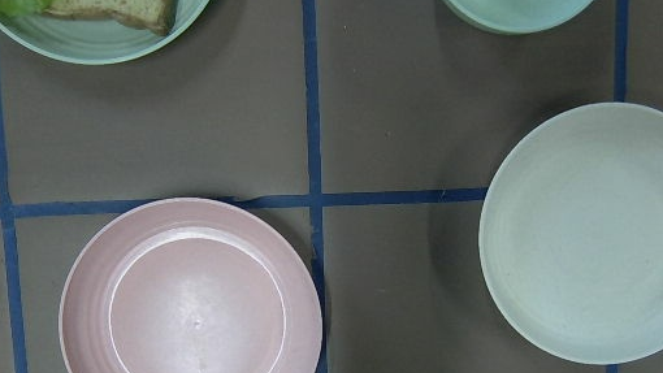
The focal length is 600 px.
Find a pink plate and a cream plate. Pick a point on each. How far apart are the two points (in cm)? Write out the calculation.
Pink plate: pixel (190, 324), depth ≈ 49.2 cm
Cream plate: pixel (606, 231), depth ≈ 48.4 cm
Gap in the image plane ≈ 34.4 cm
Depth gap = 49.2 - 48.4 = 0.8 cm
Straight-line distance = √(gap in the image plane² + depth gap²) = √(34.4² + 0.8²) = 34.4 cm
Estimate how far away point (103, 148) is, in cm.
47.4
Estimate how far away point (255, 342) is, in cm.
49.6
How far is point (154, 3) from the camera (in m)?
0.43
